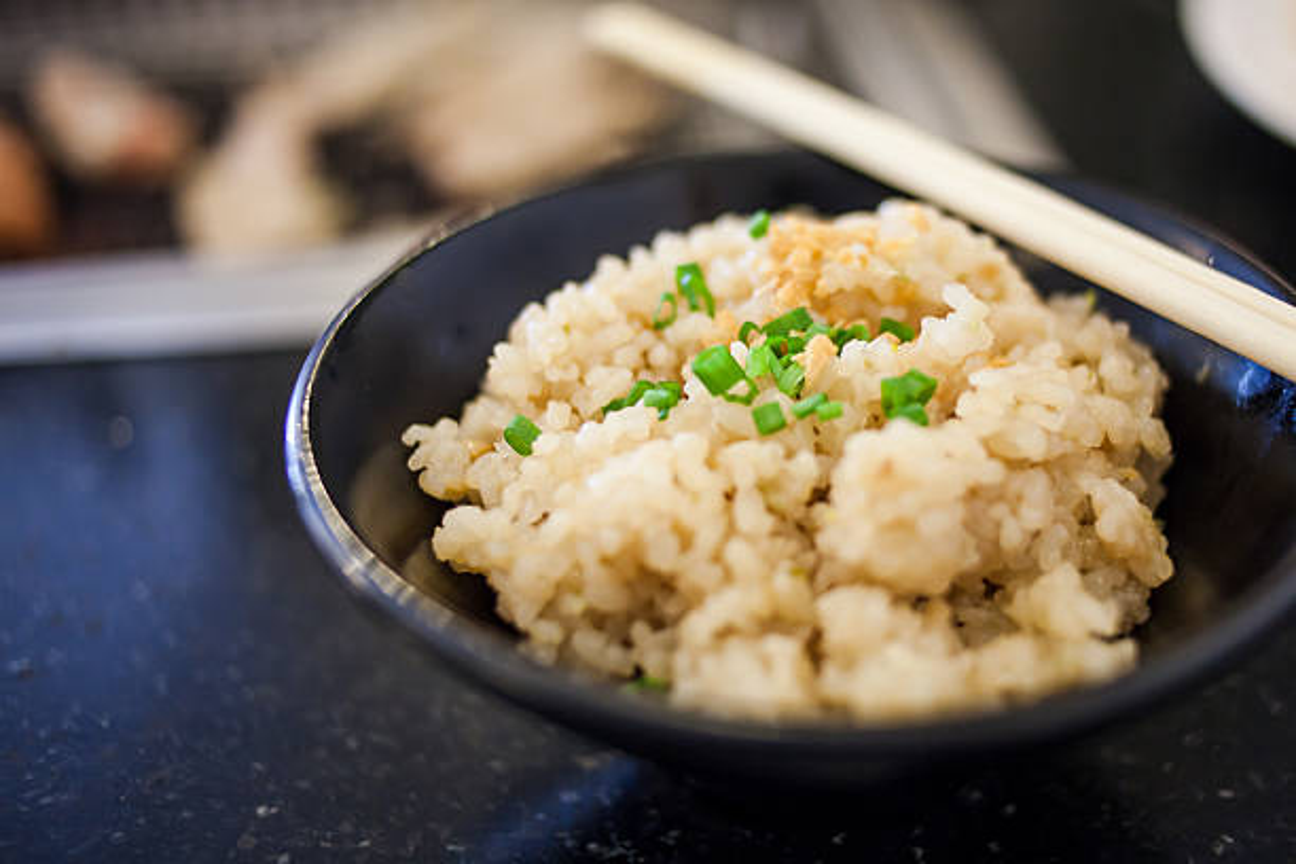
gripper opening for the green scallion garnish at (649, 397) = 0.2 in
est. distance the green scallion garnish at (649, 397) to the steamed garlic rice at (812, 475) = 1.2 in
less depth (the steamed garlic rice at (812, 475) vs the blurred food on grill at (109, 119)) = the steamed garlic rice
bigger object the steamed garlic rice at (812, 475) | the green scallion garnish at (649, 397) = the steamed garlic rice
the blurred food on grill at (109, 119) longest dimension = 1.9 in
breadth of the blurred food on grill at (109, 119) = 1.3 in
